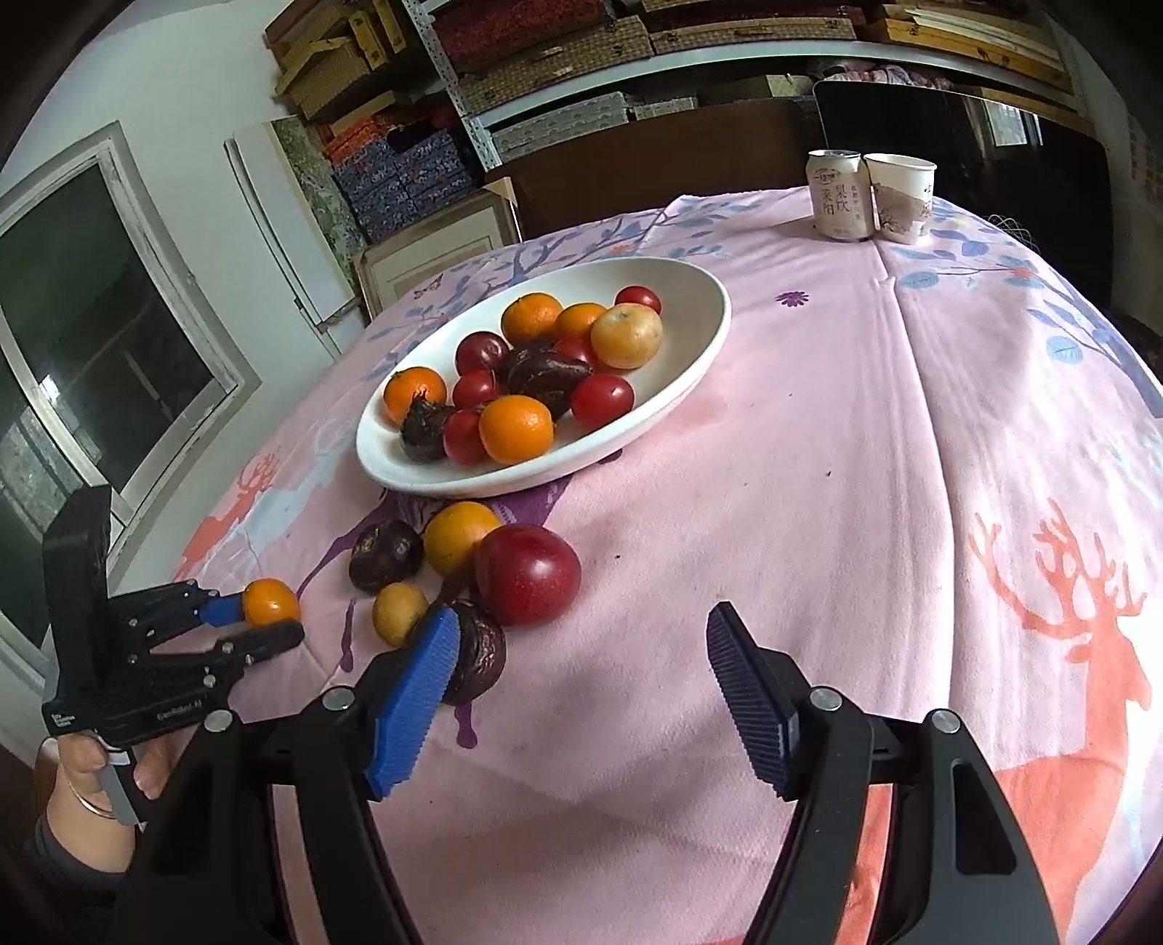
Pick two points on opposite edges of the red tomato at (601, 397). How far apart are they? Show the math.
Real span: about 3.0 cm
Opposite edges: (574, 413), (628, 383)
Apparent span = sqrt((628 - 574)^2 + (413 - 383)^2) = 62 px
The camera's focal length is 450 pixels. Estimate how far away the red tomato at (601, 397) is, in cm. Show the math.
Depth = focal length * real span / apparent span = 450 * 3.0 / 62 = 21.8 cm
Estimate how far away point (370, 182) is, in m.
1.159
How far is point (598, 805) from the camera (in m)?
0.116
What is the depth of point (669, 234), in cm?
44.6
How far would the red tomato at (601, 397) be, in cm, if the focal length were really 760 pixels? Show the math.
Depth = focal length * real span / apparent span = 760 * 3.0 / 62 = 36.8 cm
